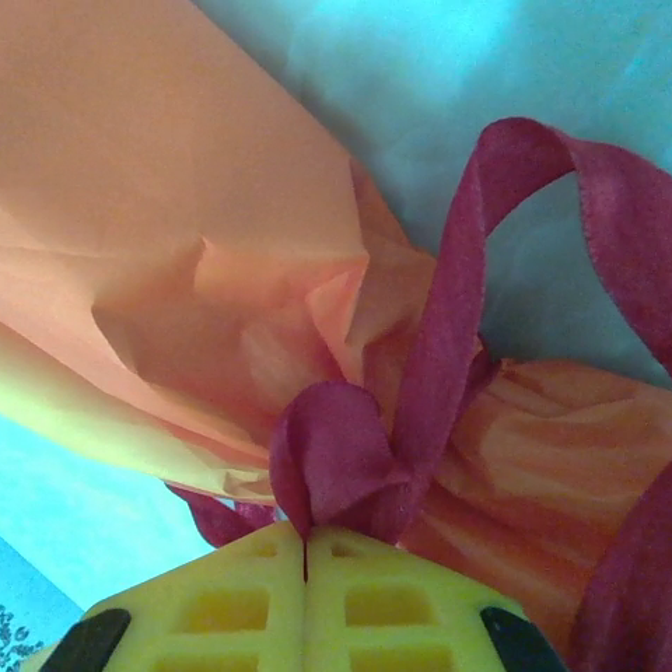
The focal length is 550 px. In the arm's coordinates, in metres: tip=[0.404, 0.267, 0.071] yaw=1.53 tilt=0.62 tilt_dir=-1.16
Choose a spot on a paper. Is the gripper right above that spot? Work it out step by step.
Paper: pixel (104, 210)
Going straight down, the gripper lands at: (432, 354)
Error right in the image ≈ -0.034 m
Error up in the image ≈ 0.052 m
Image right, in the arm's axes = (cos(yaw), sin(yaw)) = (cos(1.53), sin(1.53)) = (0.041, 0.999)
Image up, in the arm's axes = (-sin(yaw), cos(yaw)) = (-0.999, 0.041)
Move = error right × image right + error up × image up = -0.034 × (0.041, 0.999) + 0.052 × (-0.999, 0.041) = (-0.053, -0.032) m
Target = tip + move = (0.404, 0.267) + (-0.053, -0.032) = (0.351, 0.235) m
Length of the move = √((-0.053)² + (-0.032)²) = 0.062 m
Lined up (within 0.02 m)? 0.062 ≥ 0.02, so no
